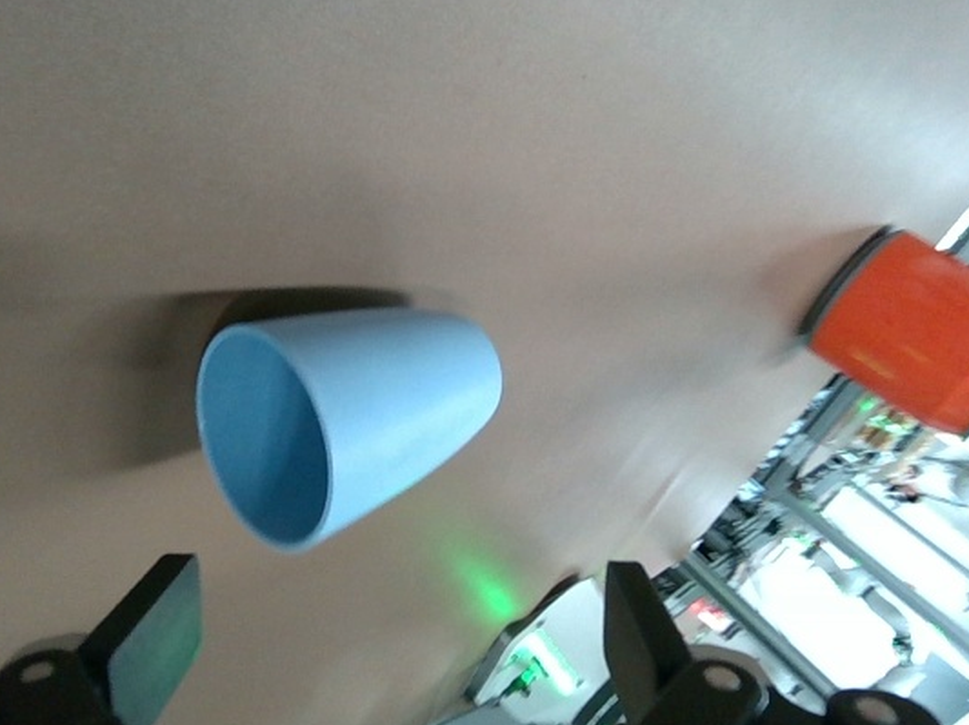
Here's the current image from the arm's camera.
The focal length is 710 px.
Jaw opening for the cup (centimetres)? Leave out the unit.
7.0
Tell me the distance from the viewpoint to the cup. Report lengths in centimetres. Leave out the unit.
21.1
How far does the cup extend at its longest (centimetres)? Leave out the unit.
10.8
